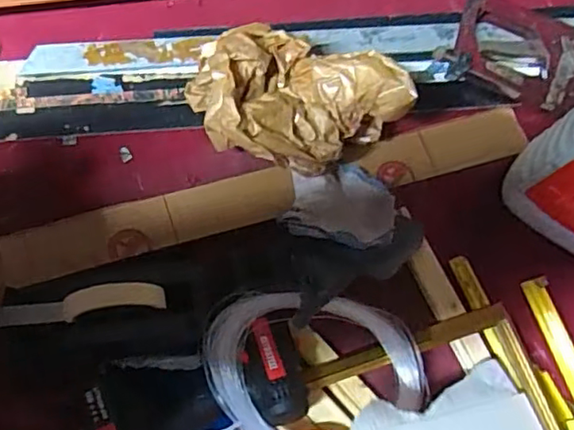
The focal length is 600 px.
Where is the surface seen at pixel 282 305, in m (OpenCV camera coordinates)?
(-0.006, 0.087, 0.575)

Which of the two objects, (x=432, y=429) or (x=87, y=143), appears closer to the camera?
(x=432, y=429)

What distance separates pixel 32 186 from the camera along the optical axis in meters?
0.645

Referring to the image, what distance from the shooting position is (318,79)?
2.162 ft

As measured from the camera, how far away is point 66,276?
0.590 meters

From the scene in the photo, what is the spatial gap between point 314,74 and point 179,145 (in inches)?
6.72

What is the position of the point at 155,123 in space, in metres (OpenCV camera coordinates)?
(-0.158, -0.110, 0.702)

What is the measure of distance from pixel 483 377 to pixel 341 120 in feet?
0.967

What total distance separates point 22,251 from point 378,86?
405 mm

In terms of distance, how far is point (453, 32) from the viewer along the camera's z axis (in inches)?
31.97

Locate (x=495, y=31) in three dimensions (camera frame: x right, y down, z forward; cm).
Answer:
(25.5, -22.8, 81.2)

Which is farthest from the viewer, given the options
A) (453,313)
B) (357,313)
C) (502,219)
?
(502,219)

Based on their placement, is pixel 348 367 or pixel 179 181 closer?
pixel 348 367

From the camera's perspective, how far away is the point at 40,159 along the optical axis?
65.6cm

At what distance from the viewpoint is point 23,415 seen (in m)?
0.557

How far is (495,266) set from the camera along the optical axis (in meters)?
0.769

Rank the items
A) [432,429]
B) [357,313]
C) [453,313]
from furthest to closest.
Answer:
[453,313]
[357,313]
[432,429]

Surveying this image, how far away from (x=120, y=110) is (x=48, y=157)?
4.00 inches

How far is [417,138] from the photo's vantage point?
0.761 metres

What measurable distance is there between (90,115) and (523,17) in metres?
0.552

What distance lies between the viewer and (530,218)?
2.395 ft

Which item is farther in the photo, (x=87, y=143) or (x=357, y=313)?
(x=87, y=143)

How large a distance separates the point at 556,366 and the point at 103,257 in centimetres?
49.7
